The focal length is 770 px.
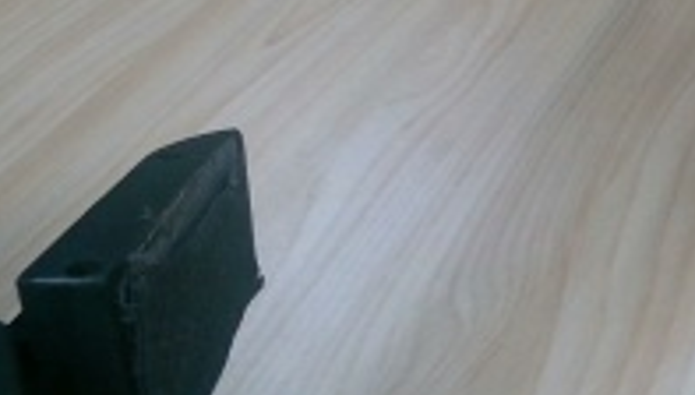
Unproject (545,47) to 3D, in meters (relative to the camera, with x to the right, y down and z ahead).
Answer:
(0.089, -0.067, 0.333)

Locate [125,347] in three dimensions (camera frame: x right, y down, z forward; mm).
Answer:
(-20, 14, 75)

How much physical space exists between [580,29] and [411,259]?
0.14 meters

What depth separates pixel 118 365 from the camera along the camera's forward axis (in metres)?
0.07

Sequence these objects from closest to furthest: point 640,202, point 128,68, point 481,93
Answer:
point 640,202 < point 481,93 < point 128,68

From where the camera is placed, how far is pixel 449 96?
323 millimetres

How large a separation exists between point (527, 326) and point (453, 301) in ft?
0.09

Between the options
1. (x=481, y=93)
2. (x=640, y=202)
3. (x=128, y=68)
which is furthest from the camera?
(x=128, y=68)

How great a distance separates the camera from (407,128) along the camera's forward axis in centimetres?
31.7

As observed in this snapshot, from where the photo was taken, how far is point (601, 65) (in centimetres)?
32.5

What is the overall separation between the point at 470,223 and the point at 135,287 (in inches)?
8.88

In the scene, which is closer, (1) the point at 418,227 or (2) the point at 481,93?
(1) the point at 418,227

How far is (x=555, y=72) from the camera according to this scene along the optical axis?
1.067ft

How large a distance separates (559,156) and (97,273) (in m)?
0.25

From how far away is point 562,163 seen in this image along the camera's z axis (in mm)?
301

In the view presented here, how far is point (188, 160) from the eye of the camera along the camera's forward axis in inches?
3.82

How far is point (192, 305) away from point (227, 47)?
27.1cm

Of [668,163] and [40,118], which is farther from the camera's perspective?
[40,118]

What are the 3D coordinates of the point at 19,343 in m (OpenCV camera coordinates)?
(-0.030, 0.013, 0.075)

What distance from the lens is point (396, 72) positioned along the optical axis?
1.089ft

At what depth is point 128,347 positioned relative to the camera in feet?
0.25

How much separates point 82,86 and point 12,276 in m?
0.09

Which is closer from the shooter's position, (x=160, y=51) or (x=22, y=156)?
(x=22, y=156)
